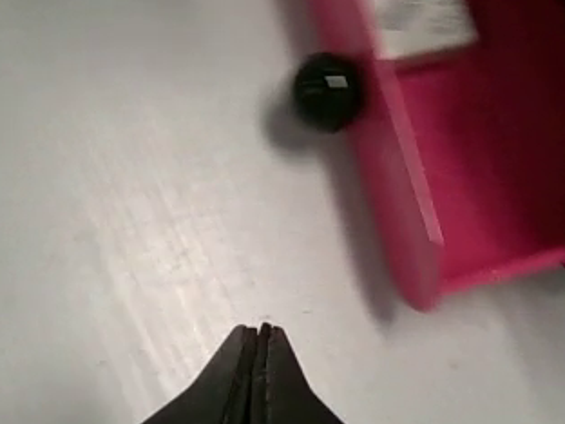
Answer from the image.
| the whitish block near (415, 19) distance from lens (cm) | 29.1 |
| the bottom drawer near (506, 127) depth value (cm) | 31.2 |
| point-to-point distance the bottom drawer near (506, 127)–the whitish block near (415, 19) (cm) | 6.3 |
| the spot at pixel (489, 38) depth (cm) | 32.1 |
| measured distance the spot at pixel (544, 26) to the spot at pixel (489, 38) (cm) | 2.6 |
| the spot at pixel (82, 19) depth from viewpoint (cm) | 27.7 |
